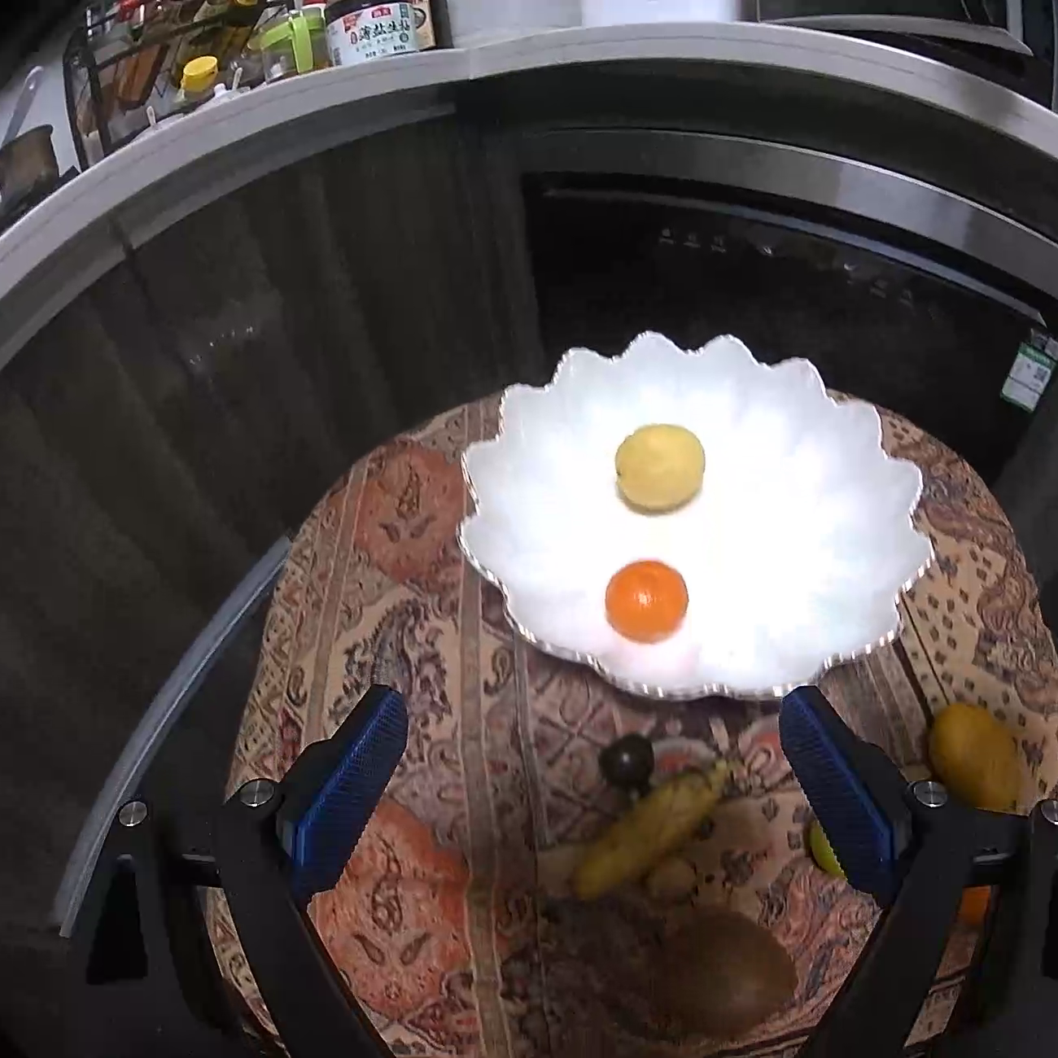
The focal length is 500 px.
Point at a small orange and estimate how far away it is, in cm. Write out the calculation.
Location: (646, 601)
Edge pixels: (605, 601), (687, 601)
Span in pixels = 687 - 605 = 82 px
True span: about 4.4 cm
Distance = focal length * true span / span in pixels = 500 * 4.4 / 82 = 26.8 cm
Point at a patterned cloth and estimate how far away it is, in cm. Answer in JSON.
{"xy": [452, 924], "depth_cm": 19.6}
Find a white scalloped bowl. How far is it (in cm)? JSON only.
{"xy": [795, 548], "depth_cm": 31.6}
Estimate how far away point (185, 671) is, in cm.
35.1
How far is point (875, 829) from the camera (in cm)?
6.3
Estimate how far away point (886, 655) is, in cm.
27.1
